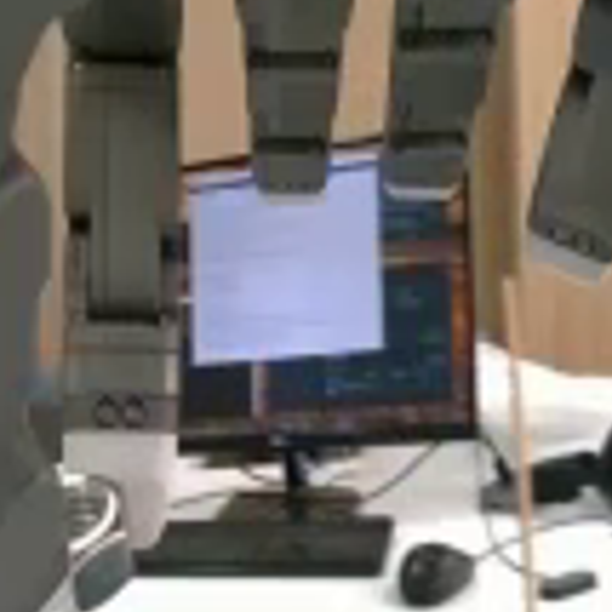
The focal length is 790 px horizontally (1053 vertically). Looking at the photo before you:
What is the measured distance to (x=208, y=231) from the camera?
1.158 metres

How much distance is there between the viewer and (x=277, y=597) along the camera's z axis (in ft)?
2.697

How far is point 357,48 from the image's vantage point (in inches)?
110.81

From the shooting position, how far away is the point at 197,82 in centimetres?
282.6

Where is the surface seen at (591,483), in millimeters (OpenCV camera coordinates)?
(386, 182, 1079)

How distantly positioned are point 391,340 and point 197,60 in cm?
193.6

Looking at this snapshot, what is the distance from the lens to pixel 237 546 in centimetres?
95.4

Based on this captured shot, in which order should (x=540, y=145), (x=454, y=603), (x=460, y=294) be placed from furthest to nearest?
(x=540, y=145) → (x=460, y=294) → (x=454, y=603)

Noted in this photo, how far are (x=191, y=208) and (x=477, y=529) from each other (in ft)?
1.740

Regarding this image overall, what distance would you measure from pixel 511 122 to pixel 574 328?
0.547 metres

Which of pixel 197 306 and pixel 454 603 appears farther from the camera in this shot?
pixel 197 306

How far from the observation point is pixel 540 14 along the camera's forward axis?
8.544ft

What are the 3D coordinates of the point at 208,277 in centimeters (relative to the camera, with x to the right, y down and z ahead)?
(-14.3, -3.1, 115.0)

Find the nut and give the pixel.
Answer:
(88,506)

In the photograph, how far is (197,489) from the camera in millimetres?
1283

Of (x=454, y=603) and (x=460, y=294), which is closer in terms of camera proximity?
(x=454, y=603)

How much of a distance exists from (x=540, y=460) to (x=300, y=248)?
1.331 feet

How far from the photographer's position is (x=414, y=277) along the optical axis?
1089 mm
